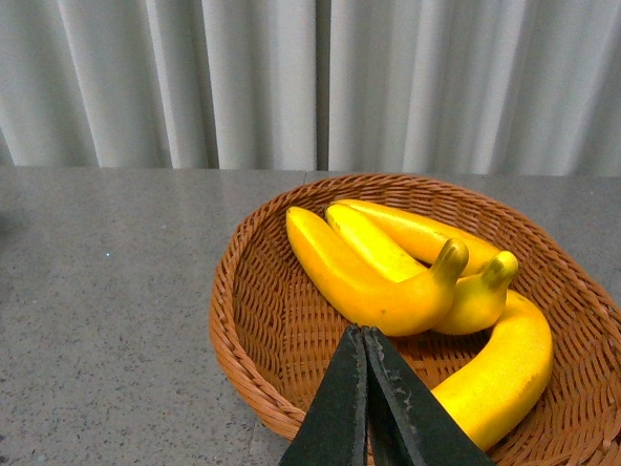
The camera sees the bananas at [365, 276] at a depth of 0.316 meters.
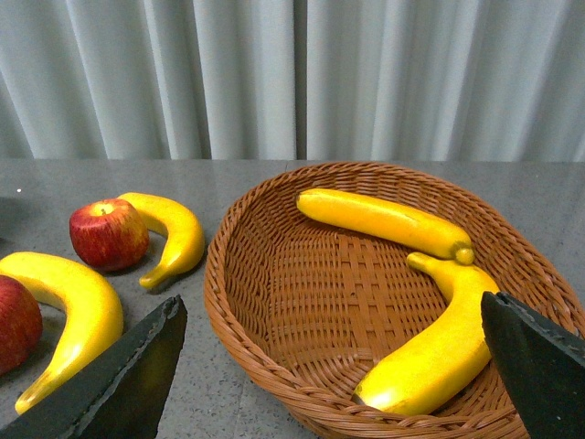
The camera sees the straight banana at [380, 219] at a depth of 0.373 meters.
